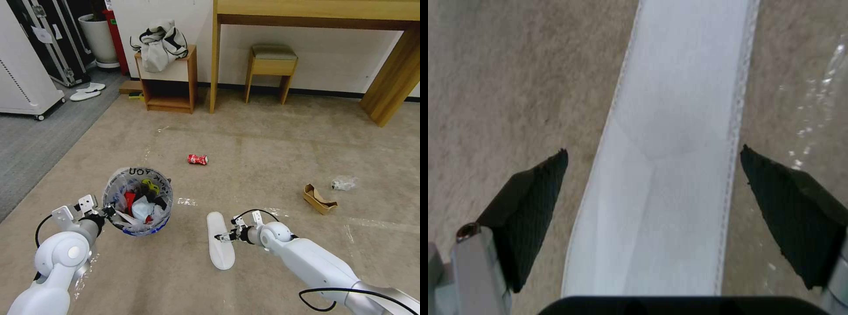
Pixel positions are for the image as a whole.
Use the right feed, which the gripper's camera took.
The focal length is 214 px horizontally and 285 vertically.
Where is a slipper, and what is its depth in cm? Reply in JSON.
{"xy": [672, 131], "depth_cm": 14.3}
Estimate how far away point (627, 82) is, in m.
0.160
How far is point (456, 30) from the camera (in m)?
0.273
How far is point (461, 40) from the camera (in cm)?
26.7
